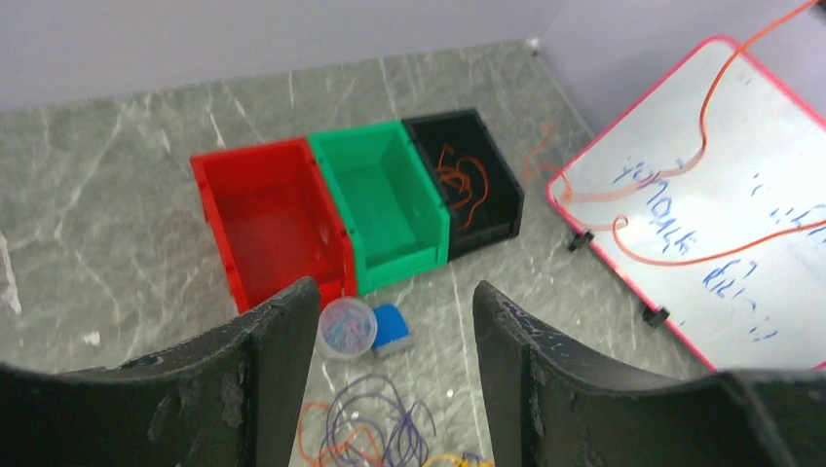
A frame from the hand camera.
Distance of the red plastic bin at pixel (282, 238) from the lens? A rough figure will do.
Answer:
Somewhere near 19 in.
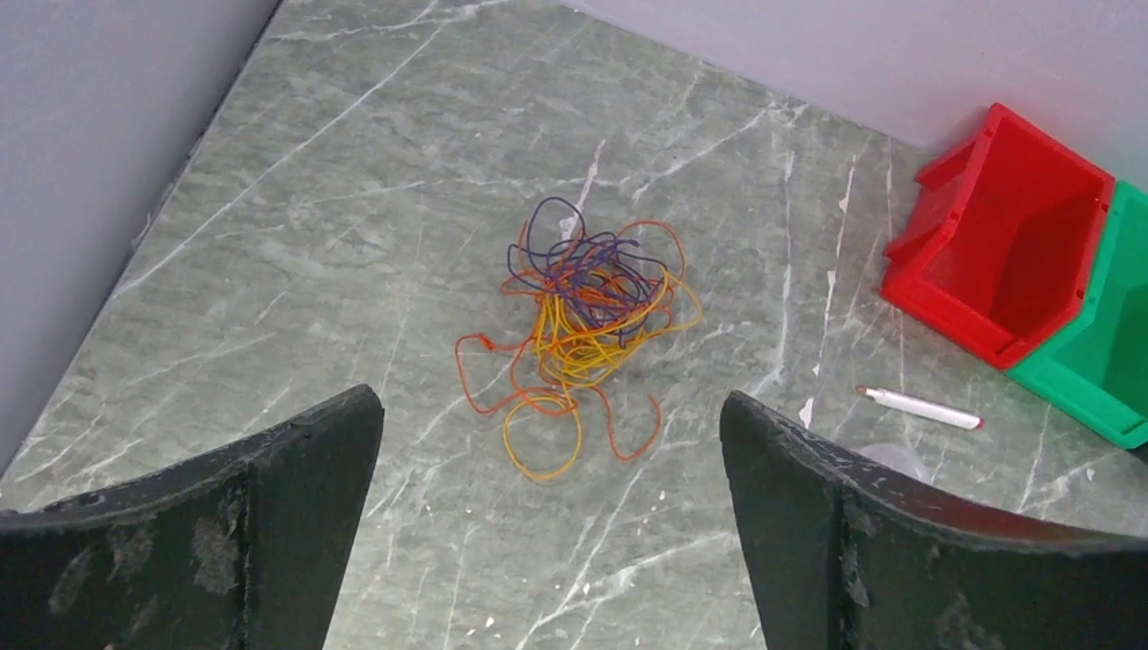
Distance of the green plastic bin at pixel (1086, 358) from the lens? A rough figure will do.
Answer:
Somewhere near 20 in.
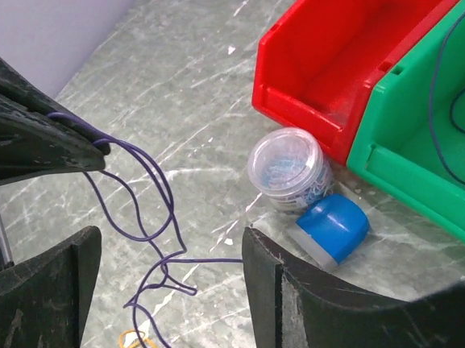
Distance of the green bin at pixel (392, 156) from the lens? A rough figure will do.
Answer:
Somewhere near 9 in.
